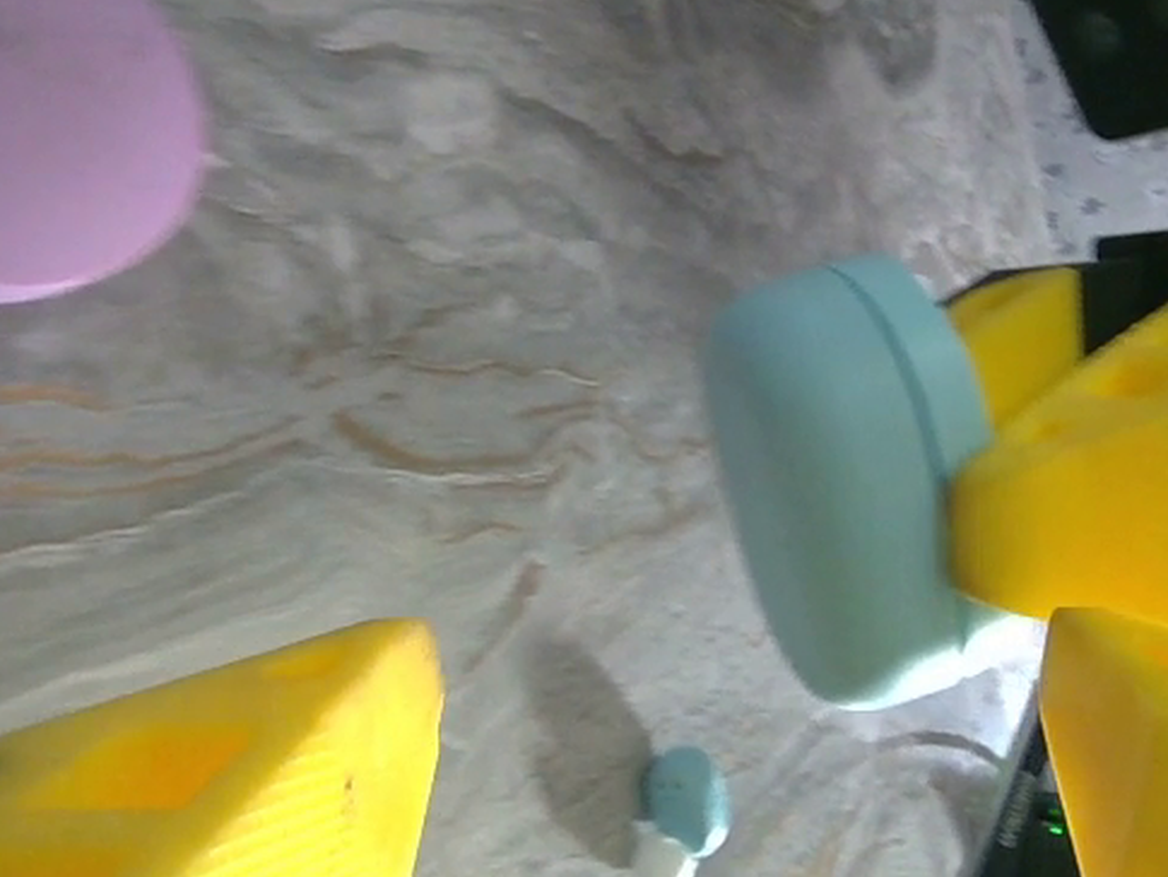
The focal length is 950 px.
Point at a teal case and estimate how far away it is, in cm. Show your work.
Position in the image: (841, 386)
Opposite edges: (810, 270), (917, 698)
Size in the image = √((917 − 810)² + (698 − 270)²) = 441 px
Actual size ≈ 5.5 cm
Depth = focal length × actual size / size in the image = 950 × 5.5 / 441 = 11.8 cm
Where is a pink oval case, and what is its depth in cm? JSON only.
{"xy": [71, 97], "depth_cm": 9.6}
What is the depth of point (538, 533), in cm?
18.1
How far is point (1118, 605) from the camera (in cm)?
10.4
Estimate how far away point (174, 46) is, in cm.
10.7
